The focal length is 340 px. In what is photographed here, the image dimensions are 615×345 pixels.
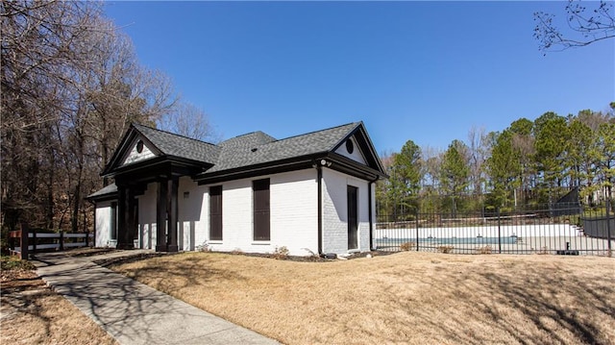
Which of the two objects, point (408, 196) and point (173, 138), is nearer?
point (173, 138)

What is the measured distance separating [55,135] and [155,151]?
39.4 ft

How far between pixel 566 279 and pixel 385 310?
15.1ft

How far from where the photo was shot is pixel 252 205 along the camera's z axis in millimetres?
12883

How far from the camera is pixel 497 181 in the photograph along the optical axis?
1213 inches

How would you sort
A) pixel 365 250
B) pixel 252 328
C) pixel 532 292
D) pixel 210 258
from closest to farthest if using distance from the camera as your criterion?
1. pixel 252 328
2. pixel 532 292
3. pixel 210 258
4. pixel 365 250

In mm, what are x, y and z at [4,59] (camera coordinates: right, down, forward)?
(-5793, -2167, 6562)

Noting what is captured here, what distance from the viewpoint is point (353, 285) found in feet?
22.7

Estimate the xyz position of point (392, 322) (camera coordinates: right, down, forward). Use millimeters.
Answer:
(1289, 2273, 5207)

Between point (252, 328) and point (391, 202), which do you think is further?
point (391, 202)

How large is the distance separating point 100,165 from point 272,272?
2475 cm

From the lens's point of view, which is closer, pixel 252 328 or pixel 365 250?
pixel 252 328

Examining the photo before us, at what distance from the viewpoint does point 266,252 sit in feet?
40.2

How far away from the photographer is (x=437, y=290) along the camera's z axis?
6695mm

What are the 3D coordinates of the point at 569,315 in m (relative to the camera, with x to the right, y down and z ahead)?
(4.46, 2.44, 5.84)

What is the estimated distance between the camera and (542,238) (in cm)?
2034

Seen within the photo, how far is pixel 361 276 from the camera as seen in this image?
7766 millimetres

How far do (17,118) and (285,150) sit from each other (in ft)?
25.1

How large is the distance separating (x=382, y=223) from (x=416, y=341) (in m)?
22.6

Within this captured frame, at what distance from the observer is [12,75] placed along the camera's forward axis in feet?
23.8

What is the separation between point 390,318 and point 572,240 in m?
17.7

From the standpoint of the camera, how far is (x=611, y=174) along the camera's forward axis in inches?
952

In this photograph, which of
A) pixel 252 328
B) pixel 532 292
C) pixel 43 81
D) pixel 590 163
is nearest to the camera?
pixel 252 328
